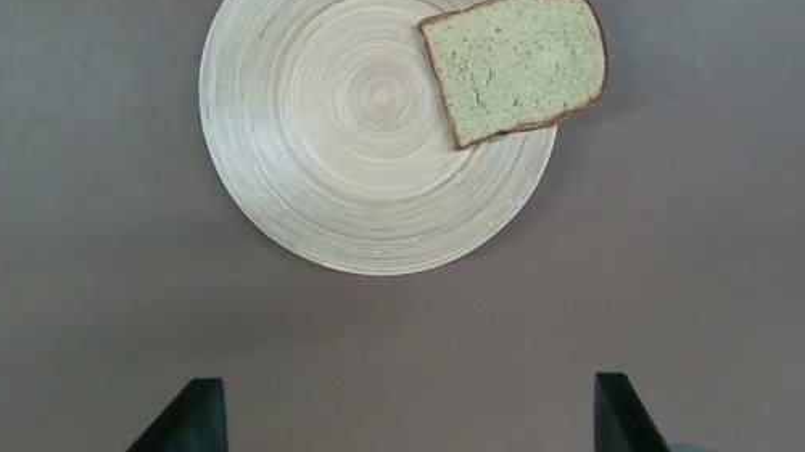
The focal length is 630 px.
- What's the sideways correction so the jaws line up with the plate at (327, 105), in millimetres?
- left 101 millimetres
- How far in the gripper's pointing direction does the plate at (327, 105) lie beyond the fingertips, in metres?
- 0.398 metres
